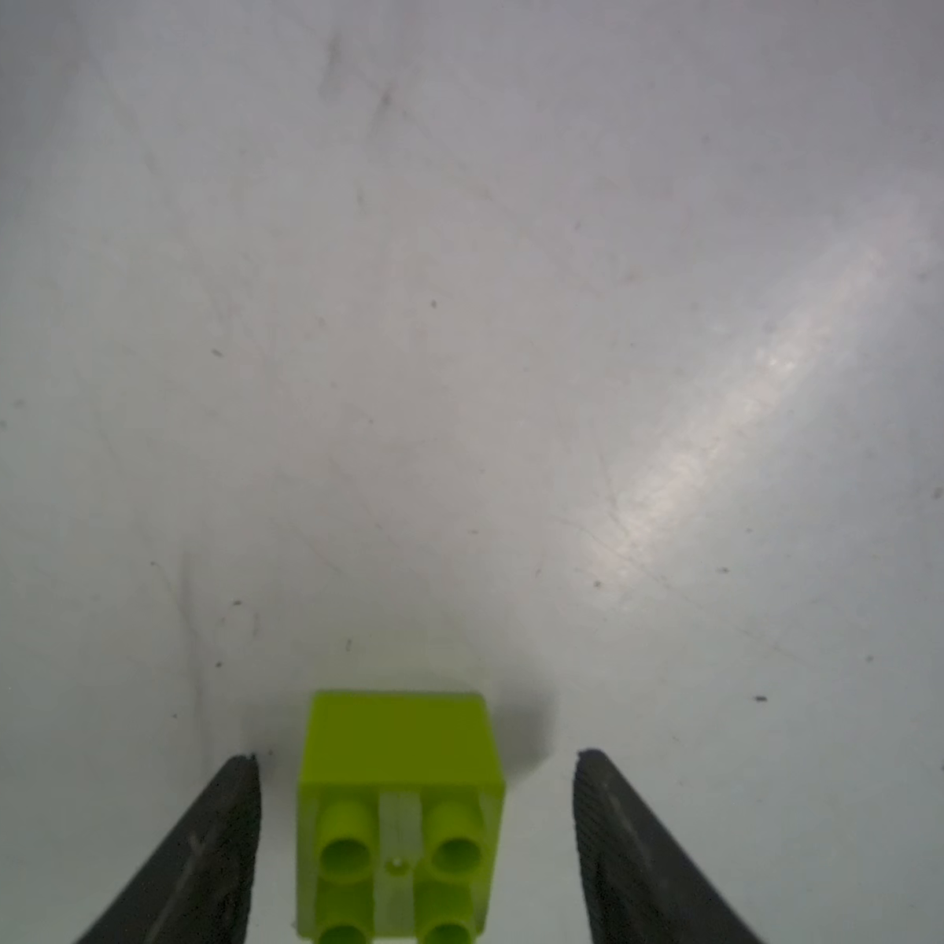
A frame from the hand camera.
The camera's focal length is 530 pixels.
Is the green block less than 1 cm from the gripper's fingertips? no
